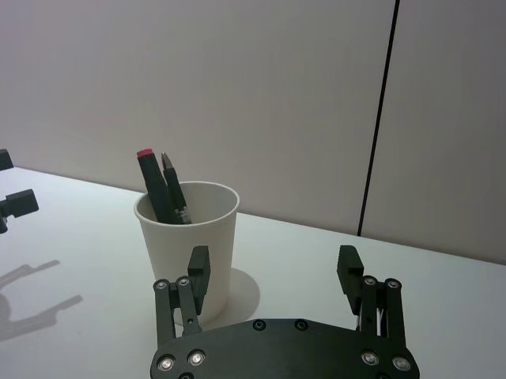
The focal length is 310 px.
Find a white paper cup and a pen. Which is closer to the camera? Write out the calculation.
White paper cup: pixel (213, 201), depth ≈ 30.2 cm
Pen: pixel (159, 193), depth ≈ 27.1 cm
Compare the depths: 27.1 < 30.2
Closer to the camera: pen
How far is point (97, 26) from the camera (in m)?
0.460
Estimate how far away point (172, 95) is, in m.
0.458
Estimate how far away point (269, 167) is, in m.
0.447
